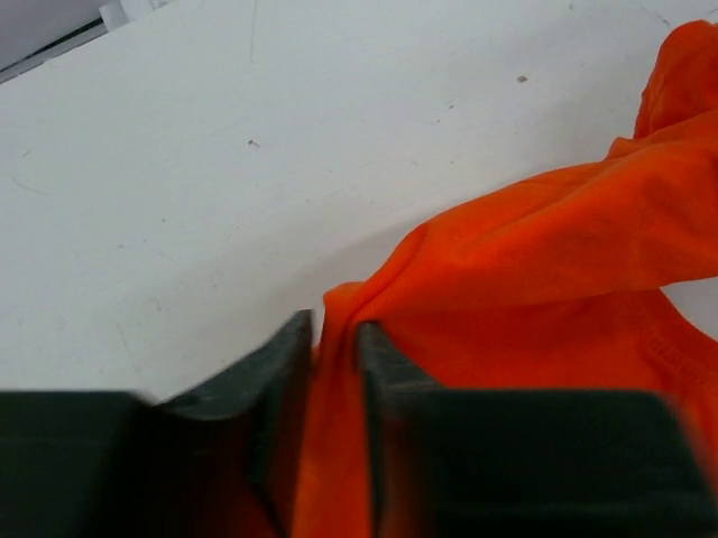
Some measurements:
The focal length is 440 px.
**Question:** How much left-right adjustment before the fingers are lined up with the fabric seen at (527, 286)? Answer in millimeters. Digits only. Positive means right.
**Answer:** +68

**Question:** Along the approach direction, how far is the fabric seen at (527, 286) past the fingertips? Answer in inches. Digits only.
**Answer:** 0.5

